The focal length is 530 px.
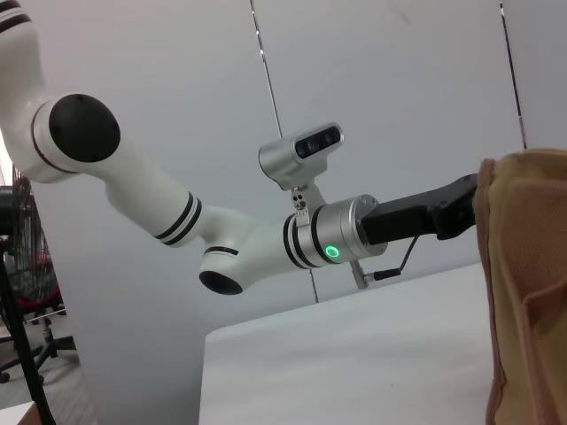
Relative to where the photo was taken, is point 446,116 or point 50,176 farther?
point 446,116

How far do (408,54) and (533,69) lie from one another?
0.202 m

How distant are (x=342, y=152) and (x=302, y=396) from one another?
1.396 feet

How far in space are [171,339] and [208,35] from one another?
0.488 m

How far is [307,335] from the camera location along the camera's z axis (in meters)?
0.757

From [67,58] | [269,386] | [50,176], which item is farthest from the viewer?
[67,58]

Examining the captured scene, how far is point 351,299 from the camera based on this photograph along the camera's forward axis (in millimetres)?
869

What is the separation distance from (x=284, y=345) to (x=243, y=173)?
28.5 cm

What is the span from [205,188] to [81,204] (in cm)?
19.2

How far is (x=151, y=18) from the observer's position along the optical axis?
2.707 feet

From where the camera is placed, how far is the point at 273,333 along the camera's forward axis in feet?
2.603

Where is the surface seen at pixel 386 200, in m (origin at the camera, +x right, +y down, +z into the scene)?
(0.162, -0.022, 0.894)

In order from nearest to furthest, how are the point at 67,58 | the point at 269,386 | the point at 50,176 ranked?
the point at 50,176 < the point at 269,386 < the point at 67,58

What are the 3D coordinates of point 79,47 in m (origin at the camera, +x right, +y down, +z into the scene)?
(-0.317, -0.252, 0.818)

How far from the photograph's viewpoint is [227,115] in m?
0.849

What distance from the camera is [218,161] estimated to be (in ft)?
2.805

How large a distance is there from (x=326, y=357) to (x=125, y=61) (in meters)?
0.532

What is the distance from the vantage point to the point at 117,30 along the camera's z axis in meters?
0.822

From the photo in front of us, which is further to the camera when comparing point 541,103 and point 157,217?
point 541,103

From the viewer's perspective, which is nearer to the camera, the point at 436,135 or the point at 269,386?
the point at 269,386

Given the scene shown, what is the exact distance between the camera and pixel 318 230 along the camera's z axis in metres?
0.562

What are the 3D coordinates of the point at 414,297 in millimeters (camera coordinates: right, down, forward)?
(187, 127, 808)

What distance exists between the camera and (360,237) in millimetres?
535
